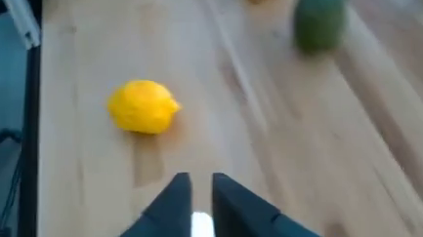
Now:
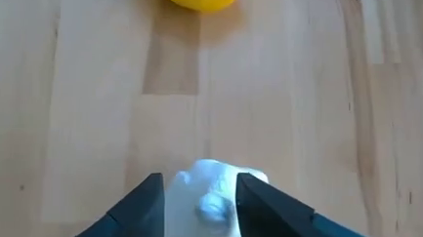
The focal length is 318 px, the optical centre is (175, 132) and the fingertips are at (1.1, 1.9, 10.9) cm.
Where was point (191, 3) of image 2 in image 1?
[147, 132]
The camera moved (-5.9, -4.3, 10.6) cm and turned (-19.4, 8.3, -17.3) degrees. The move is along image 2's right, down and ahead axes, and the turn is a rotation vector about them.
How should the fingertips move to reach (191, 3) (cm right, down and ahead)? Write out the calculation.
In image 1: (147, 132)
Lens distortion: small
Without the rotation = (147, 132) rotated by (19.4, -8.3, 17.3) degrees = (115, 3)
Parallax in x = 115 − 191 = -76 px
Pixels from centre = 115 − 175 = -60 px
Depth = (focal length × move right − pixels from centre × move ahead) / parallax = (318 × (-5.9) − (-60) × 10.6) / (-76) = (-1876.2 − (-636)) / (-76) = -1240.2 / (-76) = 16.3 cm
Right of the camera = (x − centre x) × depth / focal length = (191 − 175) × 16.3 / 318 = 0.8 cm
Down from the camera = (y − centre y) × depth / focal length = (3 − 132) × 16.3 / 318 = -6.6 cm
Offset = (right, down, depth) − fingertips = (0.8, -6.6, 16.3) − (1.1, 1.9, 10.9) = (-0.3, -8.5, 5.4) cm
Between the fingers? no
